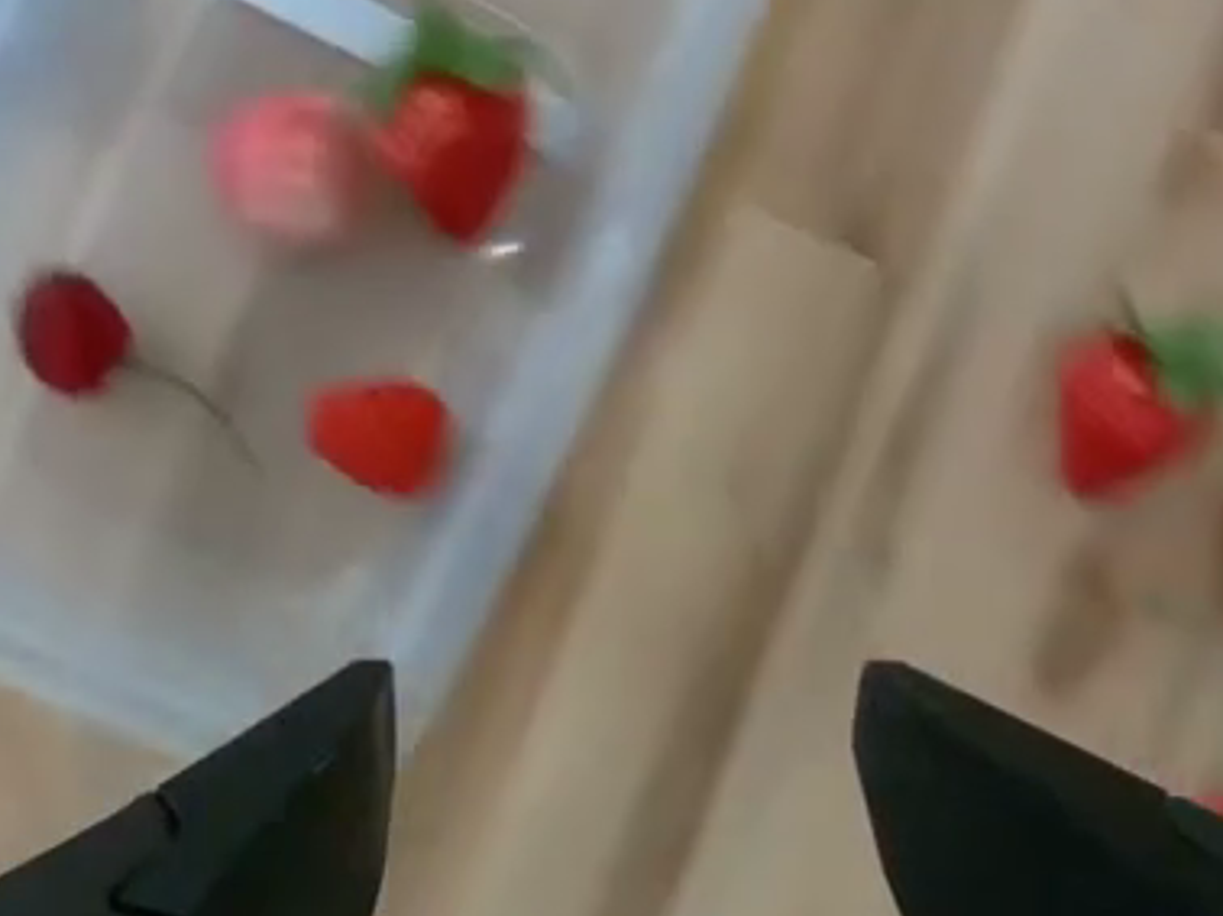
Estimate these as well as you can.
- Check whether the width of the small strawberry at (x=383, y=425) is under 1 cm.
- no
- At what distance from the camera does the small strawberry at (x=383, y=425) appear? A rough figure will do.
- 21 cm
